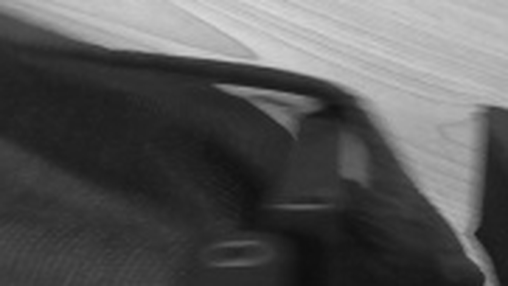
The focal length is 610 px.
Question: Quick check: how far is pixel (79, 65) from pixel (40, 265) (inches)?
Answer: 2.4 inches

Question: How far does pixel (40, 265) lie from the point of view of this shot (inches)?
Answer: 6.8 inches

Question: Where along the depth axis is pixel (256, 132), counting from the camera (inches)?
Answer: 6.8 inches

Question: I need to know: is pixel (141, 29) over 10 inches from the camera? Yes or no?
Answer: no

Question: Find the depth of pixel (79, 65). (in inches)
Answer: 7.7 inches

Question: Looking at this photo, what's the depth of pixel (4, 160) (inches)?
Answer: 7.7 inches

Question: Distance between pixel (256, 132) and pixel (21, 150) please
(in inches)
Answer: 2.9 inches

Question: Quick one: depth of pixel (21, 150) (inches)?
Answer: 7.7 inches

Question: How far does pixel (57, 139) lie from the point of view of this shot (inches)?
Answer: 7.6 inches

